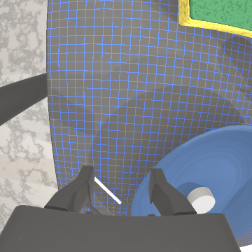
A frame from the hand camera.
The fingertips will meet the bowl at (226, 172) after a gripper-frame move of 5.0 inches right, 1.3 inches down and 1.7 inches forward.
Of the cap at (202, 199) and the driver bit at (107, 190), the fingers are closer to the driver bit.
